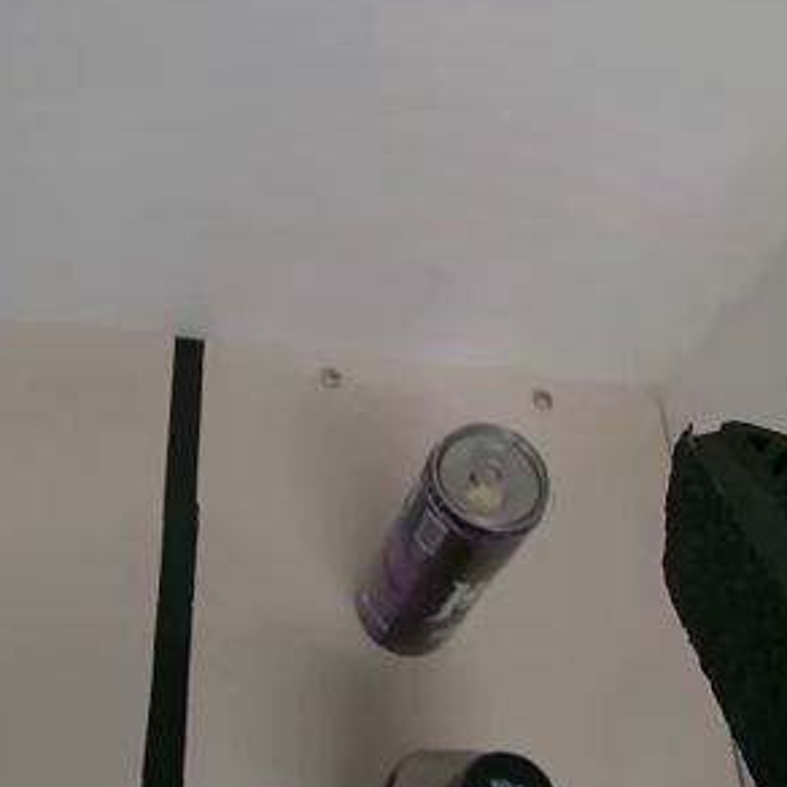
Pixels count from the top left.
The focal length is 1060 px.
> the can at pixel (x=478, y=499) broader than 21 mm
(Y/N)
Y
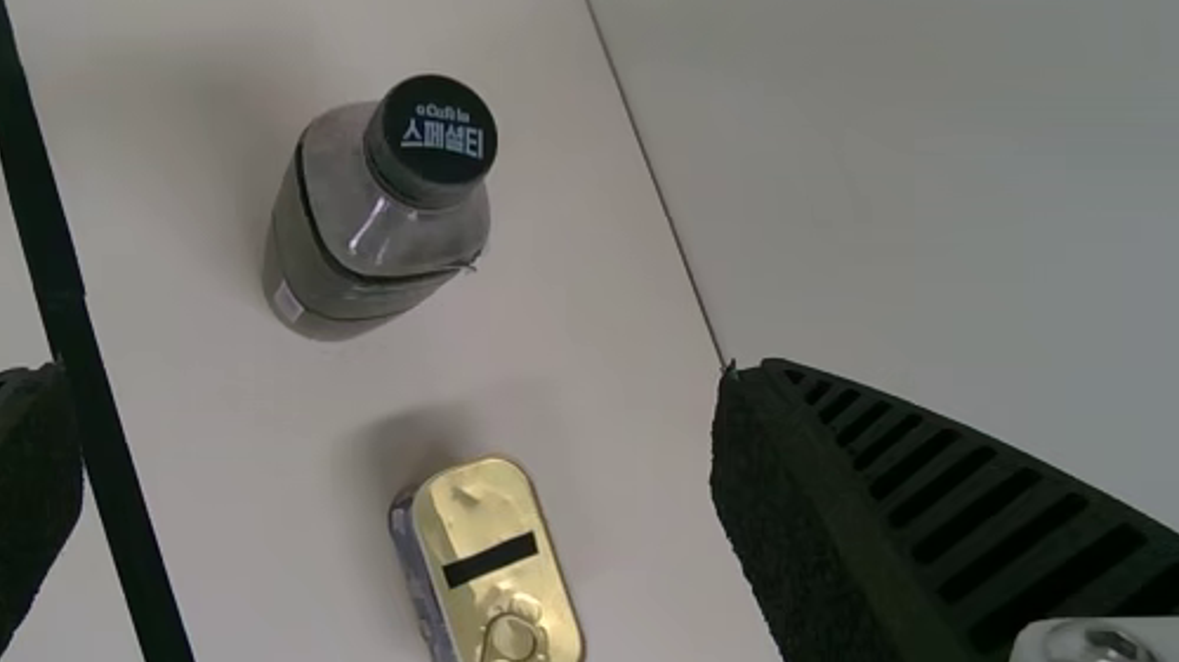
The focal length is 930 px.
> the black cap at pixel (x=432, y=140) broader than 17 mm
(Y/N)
Y
